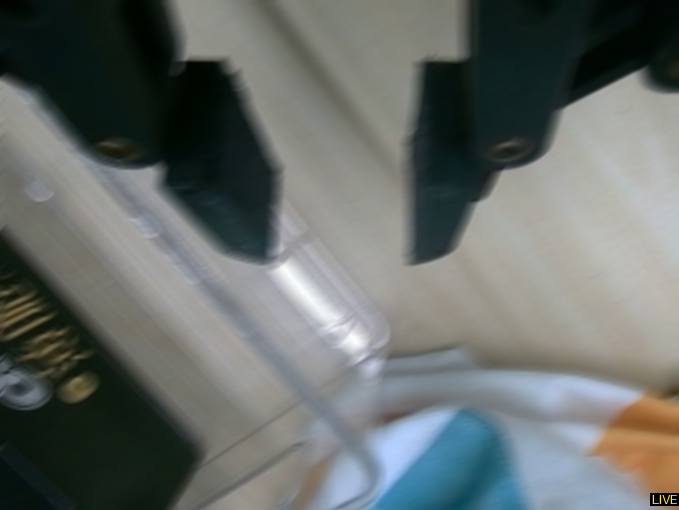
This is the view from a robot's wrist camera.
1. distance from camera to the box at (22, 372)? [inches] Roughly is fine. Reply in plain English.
It's 6 inches away.
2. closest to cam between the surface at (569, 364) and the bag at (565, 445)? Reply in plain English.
The closer one is the bag at (565, 445).
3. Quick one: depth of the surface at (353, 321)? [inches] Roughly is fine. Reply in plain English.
Around 7 inches.
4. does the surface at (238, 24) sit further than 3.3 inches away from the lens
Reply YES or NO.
YES.
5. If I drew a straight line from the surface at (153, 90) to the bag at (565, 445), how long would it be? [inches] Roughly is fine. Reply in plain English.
roughly 5 inches
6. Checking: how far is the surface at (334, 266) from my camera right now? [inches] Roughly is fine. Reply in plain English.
Close to 7 inches.
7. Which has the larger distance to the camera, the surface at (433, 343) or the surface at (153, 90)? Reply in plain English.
The surface at (433, 343).
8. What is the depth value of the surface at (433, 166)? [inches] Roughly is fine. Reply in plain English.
3 inches from the camera.
